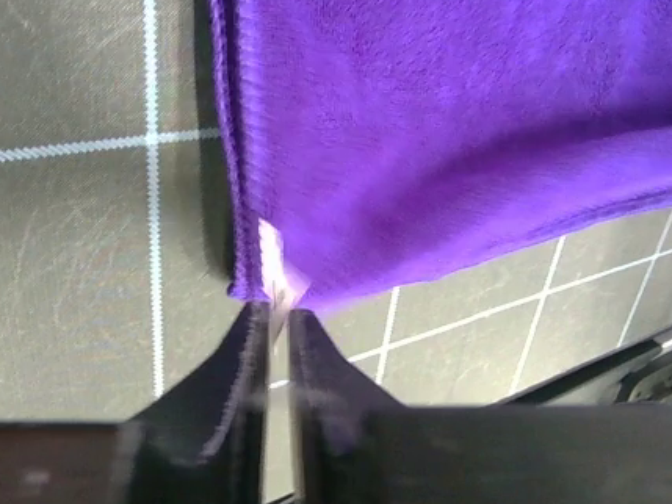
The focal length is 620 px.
distance from camera to the spot at pixel 58,349 = 7.2 inches
distance camera to the spot at pixel 616,24 = 9.9 inches
the spot at pixel 481,390 distance from viewpoint = 13.6 inches
